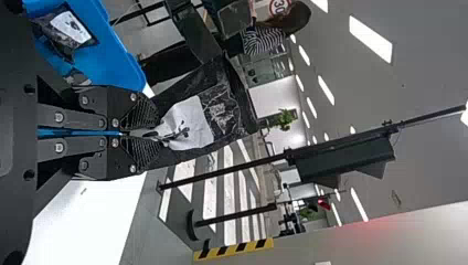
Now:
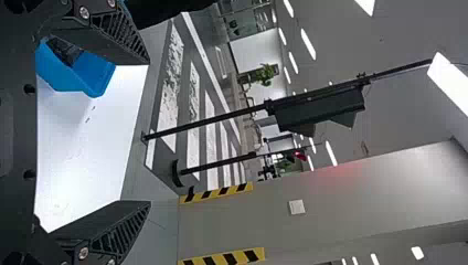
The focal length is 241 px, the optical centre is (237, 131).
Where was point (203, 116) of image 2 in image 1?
[221, 163]
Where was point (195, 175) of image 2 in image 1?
[212, 226]
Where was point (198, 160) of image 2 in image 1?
[214, 210]
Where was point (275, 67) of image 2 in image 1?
[293, 112]
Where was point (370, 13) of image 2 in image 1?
[388, 61]
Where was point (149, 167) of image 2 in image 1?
[163, 219]
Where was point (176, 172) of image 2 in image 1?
[191, 224]
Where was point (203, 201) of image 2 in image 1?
[219, 258]
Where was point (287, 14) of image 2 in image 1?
[304, 63]
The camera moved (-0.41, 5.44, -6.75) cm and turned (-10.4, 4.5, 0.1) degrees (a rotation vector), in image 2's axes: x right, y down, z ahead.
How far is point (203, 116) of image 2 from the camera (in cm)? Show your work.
Same point in image 1: (221, 163)
Lens distortion: small
Without the rotation = (221, 163) rotated by (10.4, -4.5, -0.1) degrees = (202, 119)
Parallax in y = 119 − 116 = 3 px, too small to triangulate
Depth by eye ≈ 421.5 cm
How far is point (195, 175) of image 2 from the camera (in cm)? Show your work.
Same point in image 1: (212, 226)
Lens distortion: small
Without the rotation = (212, 226) rotated by (10.4, -4.5, -0.1) degrees = (195, 179)
Parallax in y = 179 − 175 = 4 px, too small to triangulate
Depth by eye ≈ 320.7 cm
